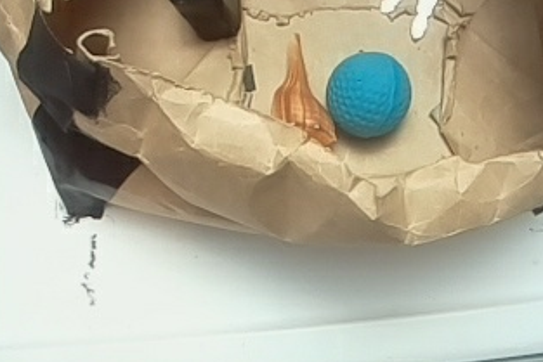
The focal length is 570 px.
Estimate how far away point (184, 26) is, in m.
0.302
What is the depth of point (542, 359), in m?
0.288
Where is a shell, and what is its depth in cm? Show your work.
Pixel: (302, 96)
Opposite edges: (270, 108), (312, 91)
Span in the image = sqrt((312 - 270)^2 + (108 - 91)^2) = 45 px
True span: about 2.2 cm
Distance from the camera = focal length * true span / span in the image = 570 * 2.2 / 45 = 27.9 cm
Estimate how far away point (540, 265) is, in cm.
29.1
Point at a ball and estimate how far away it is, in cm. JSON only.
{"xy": [368, 96], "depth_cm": 26.9}
